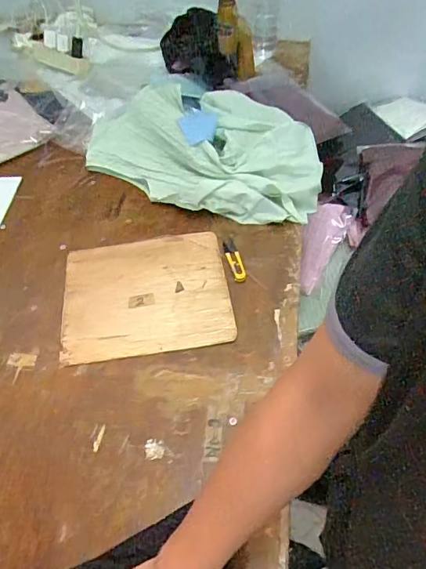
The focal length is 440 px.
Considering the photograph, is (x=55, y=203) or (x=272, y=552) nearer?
(x=272, y=552)

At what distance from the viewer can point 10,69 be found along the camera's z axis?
1.130 meters

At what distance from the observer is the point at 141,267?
0.801 m

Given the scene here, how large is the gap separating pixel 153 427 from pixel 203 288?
0.830ft

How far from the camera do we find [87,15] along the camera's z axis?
4.191 ft

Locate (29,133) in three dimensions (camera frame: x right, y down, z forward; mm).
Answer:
(-427, -350, 1021)

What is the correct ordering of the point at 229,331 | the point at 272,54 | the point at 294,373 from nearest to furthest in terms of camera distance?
the point at 294,373 → the point at 229,331 → the point at 272,54

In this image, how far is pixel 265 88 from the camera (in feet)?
3.537

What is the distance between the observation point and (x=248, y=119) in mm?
976

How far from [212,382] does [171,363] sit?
2.80 inches

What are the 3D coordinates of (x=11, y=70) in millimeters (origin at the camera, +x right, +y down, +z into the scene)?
(-515, -545, 1123)

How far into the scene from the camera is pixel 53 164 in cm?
98.0

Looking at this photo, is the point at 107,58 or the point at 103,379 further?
the point at 107,58

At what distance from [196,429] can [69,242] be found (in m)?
0.435

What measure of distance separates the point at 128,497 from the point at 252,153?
0.676 meters

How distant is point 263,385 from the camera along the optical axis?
0.669m

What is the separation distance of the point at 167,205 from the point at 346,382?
0.615 meters

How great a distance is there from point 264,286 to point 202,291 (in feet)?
0.362

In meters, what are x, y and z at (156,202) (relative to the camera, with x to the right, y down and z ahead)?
(-0.117, -0.169, 0.906)

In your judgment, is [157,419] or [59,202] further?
[59,202]

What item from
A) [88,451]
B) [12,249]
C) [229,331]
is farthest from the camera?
[12,249]

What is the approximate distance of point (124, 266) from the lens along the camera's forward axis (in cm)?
80.4

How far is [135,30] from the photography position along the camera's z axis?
133.8 cm
